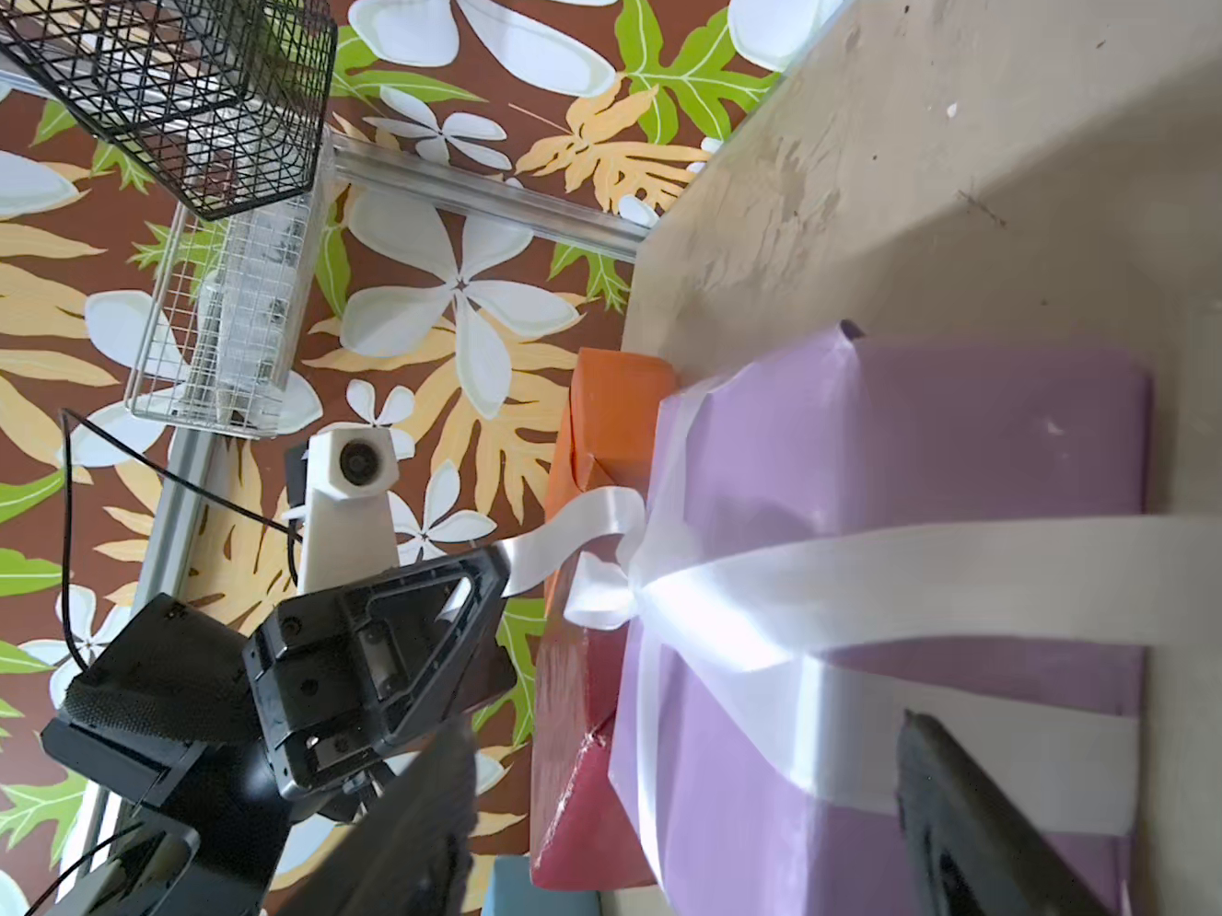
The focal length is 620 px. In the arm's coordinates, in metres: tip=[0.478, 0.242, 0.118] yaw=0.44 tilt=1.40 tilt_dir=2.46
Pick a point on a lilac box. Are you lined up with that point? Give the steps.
Lilac box: pixel (862, 433)
Spot straight below the gripper: (1026, 778)
Offset right in the image ~ 0.018 m (as if seen from straight overhead; perspective puts the point's pixel left of the landing spot)
Offset up in the image ~ 0.050 m
Image right, in the arm's axes = (cos(yaw), sin(yaw)) = (cos(0.44), sin(0.44)) = (0.905, 0.426)
Image up, in the arm's axes = (-sin(yaw), cos(yaw)) = (-0.426, 0.905)
Move = offset right * image right + offset up * image up = 0.018 * (0.905, 0.426) + 0.050 * (-0.426, 0.905) = (-0.005, 0.053) m
New position = tip + move = (0.478, 0.242) + (-0.005, 0.053) = (0.473, 0.295) m
Distance to move = sqrt((-0.005)**2 + 0.053**2) = 0.053 m
Lined up (within 0.02 m)? 0.053 >= 0.02, so no
